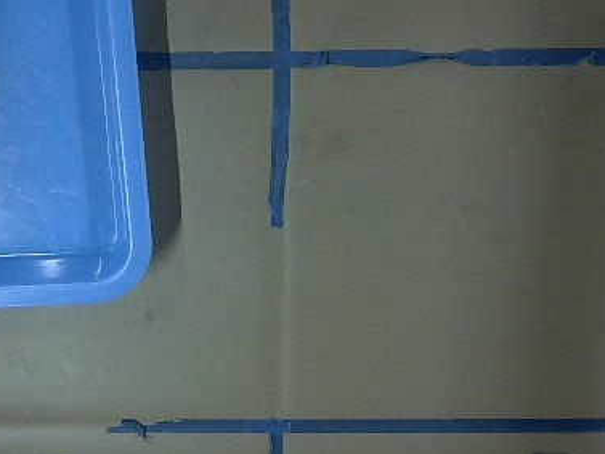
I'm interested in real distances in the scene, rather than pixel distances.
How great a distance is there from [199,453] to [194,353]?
7.3cm

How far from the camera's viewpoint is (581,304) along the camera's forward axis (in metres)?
0.489

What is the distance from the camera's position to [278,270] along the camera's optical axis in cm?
47.0

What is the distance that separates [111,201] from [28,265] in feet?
0.217

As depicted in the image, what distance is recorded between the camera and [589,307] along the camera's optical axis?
0.490 m

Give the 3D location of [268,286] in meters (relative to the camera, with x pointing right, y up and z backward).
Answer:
(-0.021, -0.038, -0.473)

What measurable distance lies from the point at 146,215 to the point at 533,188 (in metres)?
0.234

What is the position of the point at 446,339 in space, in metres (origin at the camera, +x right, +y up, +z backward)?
(0.092, -0.072, -0.490)

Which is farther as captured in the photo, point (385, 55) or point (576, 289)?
point (576, 289)

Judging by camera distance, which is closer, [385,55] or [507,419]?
[385,55]

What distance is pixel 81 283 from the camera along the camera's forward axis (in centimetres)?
43.3

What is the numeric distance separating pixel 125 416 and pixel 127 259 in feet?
0.407

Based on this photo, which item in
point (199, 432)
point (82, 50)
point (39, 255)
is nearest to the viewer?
point (82, 50)

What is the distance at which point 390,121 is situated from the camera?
449mm

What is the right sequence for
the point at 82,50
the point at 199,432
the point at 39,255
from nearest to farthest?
the point at 82,50
the point at 39,255
the point at 199,432

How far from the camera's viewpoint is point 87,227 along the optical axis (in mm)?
455

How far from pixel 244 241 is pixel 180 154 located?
0.220 feet

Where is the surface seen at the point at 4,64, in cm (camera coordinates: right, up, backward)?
(-17.6, 9.6, -42.6)

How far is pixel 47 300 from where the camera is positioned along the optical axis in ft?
1.423

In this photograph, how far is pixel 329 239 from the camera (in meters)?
0.467

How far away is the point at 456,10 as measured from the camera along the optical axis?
43.4 cm

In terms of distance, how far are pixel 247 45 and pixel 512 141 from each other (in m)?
0.168
